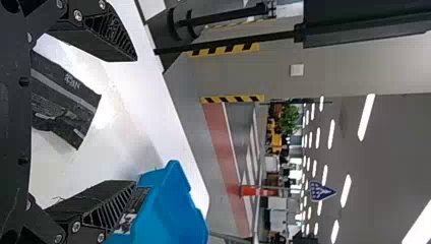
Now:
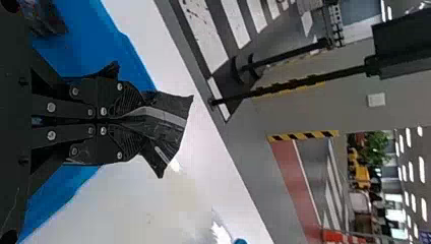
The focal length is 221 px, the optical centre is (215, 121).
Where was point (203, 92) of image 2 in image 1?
hidden
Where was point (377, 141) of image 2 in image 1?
[290, 114]
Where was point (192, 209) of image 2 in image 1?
[124, 128]
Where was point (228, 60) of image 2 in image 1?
[165, 10]
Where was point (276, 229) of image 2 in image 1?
hidden
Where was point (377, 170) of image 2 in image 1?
[287, 138]
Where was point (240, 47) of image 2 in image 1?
[179, 0]
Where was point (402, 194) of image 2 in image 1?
[301, 158]
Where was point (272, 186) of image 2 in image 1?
[202, 146]
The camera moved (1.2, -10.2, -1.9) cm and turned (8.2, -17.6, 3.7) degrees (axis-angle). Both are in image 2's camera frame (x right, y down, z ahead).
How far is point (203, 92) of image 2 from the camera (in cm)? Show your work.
Match in image 1: hidden, so can't triangulate
Depth ≈ 183.1 cm
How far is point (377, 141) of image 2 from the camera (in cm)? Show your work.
Match in image 1: (290, 114)
Lens distortion: small
Without the rotation = (290, 114) rotated by (-8.2, 17.6, -3.7) degrees = (379, 139)
Parallax in x = 379 - 377 = 2 px, too small to triangulate
Depth ≈ 1019.8 cm
